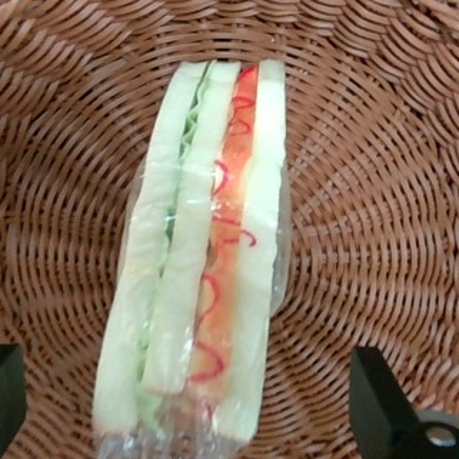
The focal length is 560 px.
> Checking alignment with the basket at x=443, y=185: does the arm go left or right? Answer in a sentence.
The lateral correction needed for the basket at x=443, y=185 is to the right.
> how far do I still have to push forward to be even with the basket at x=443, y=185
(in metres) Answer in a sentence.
The forward distance from the fingertips along the approach axis to the basket at x=443, y=185 is 0.105 m.
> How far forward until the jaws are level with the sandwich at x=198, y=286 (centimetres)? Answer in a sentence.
To be level with the sandwich at x=198, y=286, the gripper must still advance 0.9 cm.
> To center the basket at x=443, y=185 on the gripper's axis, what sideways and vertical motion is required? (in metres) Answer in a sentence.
Aligning the claw with the basket at x=443, y=185 in the gripper frame takes 0.113 m right and 0.032 m up.
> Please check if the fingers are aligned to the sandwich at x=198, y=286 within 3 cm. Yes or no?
Yes.
